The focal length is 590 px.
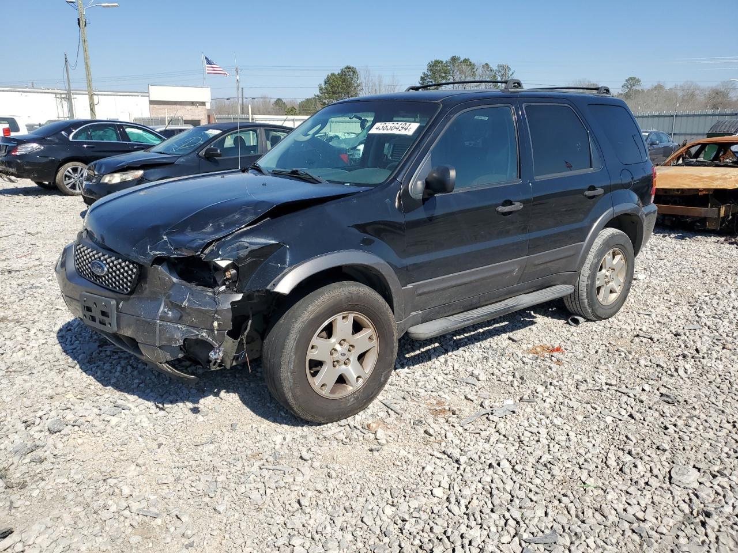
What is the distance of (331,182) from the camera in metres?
4.01

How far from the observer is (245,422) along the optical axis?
3734 mm

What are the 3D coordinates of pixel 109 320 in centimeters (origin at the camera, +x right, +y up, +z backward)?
(-150, -25, -340)

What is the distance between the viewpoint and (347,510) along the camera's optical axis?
9.67 feet

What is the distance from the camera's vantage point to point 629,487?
10.2 feet

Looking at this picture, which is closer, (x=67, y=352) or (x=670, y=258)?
(x=67, y=352)

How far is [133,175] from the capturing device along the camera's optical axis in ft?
31.0

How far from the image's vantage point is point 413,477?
126 inches

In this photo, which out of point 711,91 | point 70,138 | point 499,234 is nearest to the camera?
point 499,234

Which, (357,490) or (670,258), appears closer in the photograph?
(357,490)

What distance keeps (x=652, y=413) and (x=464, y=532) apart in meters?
1.83

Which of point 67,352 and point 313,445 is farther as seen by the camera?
point 67,352

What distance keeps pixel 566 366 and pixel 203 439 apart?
2793 mm

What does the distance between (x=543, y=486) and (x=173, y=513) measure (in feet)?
6.24

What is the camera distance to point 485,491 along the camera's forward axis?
3.07 m

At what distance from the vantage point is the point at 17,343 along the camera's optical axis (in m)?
4.79

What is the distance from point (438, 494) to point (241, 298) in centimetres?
147

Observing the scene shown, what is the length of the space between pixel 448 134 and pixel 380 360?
5.39 ft

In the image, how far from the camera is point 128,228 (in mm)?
3506

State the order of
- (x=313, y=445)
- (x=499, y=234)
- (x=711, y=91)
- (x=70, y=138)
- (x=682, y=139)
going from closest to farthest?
(x=313, y=445) → (x=499, y=234) → (x=70, y=138) → (x=682, y=139) → (x=711, y=91)

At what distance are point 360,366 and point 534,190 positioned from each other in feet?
6.57

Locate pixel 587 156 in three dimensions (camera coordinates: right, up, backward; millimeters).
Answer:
(1906, 1047, -5129)

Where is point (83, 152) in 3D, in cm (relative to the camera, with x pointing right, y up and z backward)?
(-631, 273, -1301)
